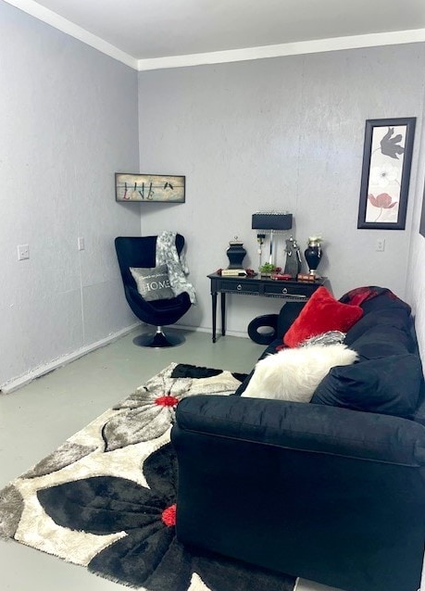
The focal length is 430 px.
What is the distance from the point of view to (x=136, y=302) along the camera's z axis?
13.4 feet

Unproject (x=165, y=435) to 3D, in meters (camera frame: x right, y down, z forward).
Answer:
(-0.29, 0.86, 2.64)

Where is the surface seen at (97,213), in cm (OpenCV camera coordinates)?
(-112, -80, 420)

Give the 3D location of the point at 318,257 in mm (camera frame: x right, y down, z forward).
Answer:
(999, -360, 4051)

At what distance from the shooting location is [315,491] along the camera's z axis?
4.86ft

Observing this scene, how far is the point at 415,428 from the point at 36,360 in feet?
10.00

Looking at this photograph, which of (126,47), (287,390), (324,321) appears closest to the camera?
(287,390)

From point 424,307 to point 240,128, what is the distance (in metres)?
2.97

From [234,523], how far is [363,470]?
21.7 inches

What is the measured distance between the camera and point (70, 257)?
12.8 ft

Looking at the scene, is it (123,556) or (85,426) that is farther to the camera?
(85,426)

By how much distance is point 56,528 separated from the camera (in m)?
1.93

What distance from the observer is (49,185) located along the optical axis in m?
3.56

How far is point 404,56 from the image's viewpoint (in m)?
3.73

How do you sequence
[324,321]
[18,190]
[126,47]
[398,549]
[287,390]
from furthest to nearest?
[126,47]
[18,190]
[324,321]
[287,390]
[398,549]

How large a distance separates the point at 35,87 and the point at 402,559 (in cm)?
371

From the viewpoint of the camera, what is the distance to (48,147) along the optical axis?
352 centimetres

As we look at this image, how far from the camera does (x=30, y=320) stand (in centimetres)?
348

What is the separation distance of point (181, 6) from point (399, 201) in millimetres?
2423

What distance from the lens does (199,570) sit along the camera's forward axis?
67.4 inches

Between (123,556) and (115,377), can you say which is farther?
(115,377)

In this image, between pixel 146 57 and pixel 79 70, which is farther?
pixel 146 57

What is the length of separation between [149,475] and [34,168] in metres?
2.49
